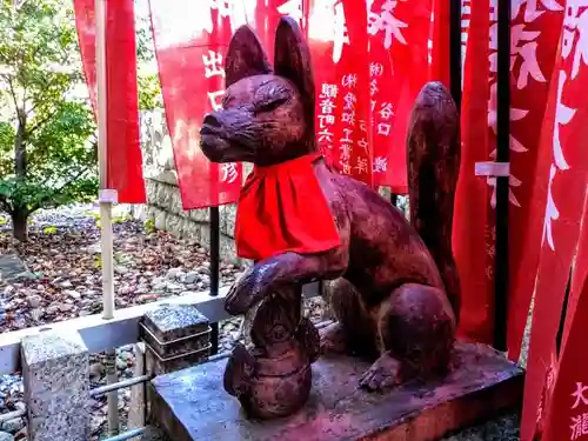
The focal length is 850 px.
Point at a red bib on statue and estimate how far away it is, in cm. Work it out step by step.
Location: (284, 212)
Edges: (238, 254), (320, 156)
Size in the image = sqrt((320 - 238)**2 + (254 - 156)**2) = 128 px
Physical size ~ 21.0 cm
Distance = focal length * physical size / size in the image = 850 * 21.0 / 128 = 139.5 cm
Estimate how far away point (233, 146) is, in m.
1.353
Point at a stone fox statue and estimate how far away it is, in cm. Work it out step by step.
Location: (371, 229)
Edges: (244, 28), (441, 371)
Size in the image = sqrt((441 - 244)**2 + (371 - 28)**2) = 396 px
Physical size ~ 69.9 cm
Distance = focal length * physical size / size in the image = 850 * 69.9 / 396 = 150.0 cm
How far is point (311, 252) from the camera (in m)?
1.370
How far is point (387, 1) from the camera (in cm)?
191.5
